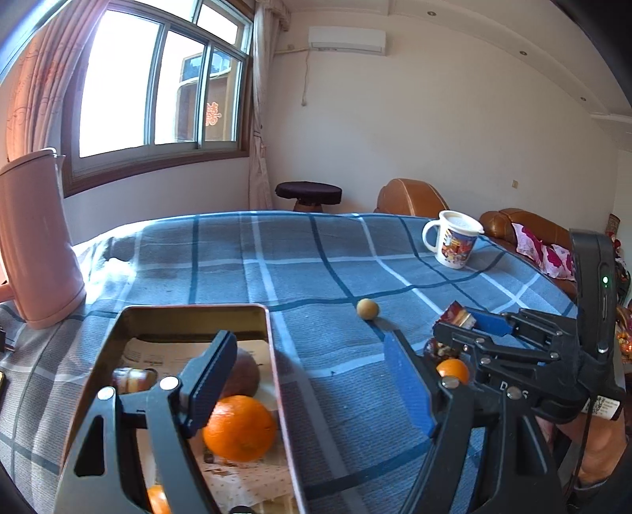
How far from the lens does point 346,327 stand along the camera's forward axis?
0.26 m

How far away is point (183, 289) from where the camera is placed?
297 millimetres

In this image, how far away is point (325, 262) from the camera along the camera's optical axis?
39.5 cm

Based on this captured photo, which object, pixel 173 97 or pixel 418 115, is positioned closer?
pixel 173 97

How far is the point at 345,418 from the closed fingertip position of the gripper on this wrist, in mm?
94

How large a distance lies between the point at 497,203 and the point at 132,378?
309.5cm

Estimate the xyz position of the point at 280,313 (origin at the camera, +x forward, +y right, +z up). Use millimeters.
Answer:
(280, -34, -51)

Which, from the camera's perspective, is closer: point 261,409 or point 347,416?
point 261,409

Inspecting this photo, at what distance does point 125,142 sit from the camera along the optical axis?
34.92 inches

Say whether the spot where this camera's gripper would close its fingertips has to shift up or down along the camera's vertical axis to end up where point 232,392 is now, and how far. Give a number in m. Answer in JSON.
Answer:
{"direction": "down", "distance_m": 0.049}

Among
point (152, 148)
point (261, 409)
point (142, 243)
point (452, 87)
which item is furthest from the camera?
point (452, 87)

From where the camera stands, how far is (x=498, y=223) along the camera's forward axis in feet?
6.16

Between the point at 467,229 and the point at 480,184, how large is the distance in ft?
7.94

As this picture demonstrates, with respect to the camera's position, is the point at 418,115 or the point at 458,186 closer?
the point at 418,115

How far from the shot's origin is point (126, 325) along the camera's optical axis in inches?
7.25

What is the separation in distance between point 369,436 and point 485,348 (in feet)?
0.35

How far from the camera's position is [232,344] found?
111 millimetres

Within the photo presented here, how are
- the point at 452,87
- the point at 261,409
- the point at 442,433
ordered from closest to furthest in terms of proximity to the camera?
1. the point at 442,433
2. the point at 261,409
3. the point at 452,87

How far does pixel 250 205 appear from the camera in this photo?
241.6 centimetres

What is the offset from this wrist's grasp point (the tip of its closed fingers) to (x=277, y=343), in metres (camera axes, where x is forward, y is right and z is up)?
(0.106, -0.031, -0.039)

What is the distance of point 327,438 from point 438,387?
4.64 inches

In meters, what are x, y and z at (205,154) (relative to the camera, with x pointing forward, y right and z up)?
(1.512, -0.760, 0.857)

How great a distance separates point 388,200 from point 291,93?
1.58 metres

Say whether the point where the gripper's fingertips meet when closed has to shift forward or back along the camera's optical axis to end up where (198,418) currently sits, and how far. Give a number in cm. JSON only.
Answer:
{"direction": "back", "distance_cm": 6.6}

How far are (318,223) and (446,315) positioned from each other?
305mm

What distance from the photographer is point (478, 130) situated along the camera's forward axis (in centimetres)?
176.1

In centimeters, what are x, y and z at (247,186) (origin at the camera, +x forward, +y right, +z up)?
(231.1, -62.9, 86.5)
